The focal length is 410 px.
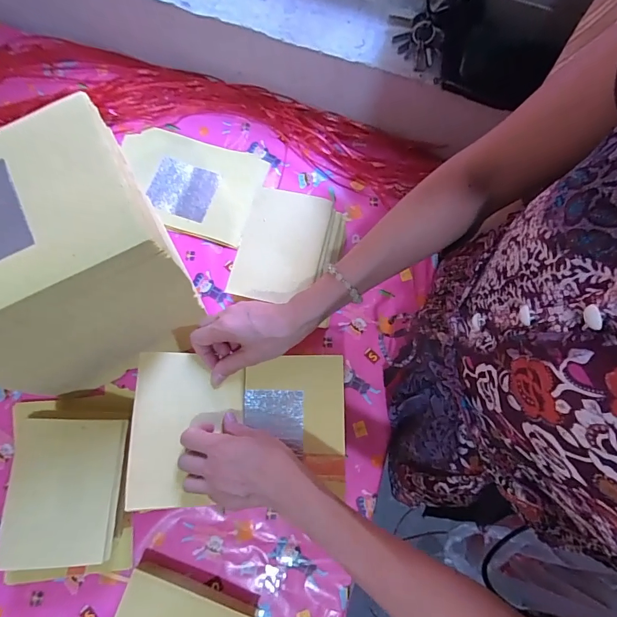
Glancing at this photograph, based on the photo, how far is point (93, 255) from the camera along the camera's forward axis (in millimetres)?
337

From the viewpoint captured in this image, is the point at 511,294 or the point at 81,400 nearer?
the point at 511,294

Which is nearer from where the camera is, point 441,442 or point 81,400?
point 441,442

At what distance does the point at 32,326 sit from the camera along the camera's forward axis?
373 mm

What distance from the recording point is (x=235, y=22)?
2.017 feet

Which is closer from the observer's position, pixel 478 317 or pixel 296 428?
pixel 478 317

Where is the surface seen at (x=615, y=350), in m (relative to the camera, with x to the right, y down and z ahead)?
(0.146, 0.020, 0.194)

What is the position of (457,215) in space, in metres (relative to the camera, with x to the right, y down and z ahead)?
(0.138, -0.087, 0.377)

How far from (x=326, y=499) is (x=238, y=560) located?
268mm

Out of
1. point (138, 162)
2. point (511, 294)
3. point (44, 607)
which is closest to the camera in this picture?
point (511, 294)

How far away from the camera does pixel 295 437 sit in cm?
46.5

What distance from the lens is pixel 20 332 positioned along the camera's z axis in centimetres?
37.2

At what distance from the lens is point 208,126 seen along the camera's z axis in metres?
0.715

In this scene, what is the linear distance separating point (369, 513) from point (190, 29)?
78.1 cm

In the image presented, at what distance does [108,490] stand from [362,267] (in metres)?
0.410

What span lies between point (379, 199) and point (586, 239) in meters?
0.486

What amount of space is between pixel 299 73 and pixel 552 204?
54.9 cm

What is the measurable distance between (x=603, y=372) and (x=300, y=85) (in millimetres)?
642

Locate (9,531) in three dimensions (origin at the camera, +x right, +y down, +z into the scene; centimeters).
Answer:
(-32.9, 24.5, 44.7)

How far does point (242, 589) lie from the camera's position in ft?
1.759

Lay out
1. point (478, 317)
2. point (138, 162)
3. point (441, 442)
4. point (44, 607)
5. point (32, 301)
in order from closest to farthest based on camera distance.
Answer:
1. point (478, 317)
2. point (32, 301)
3. point (441, 442)
4. point (44, 607)
5. point (138, 162)

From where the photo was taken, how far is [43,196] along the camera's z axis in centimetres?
34.4

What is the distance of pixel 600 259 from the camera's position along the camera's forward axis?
209 mm
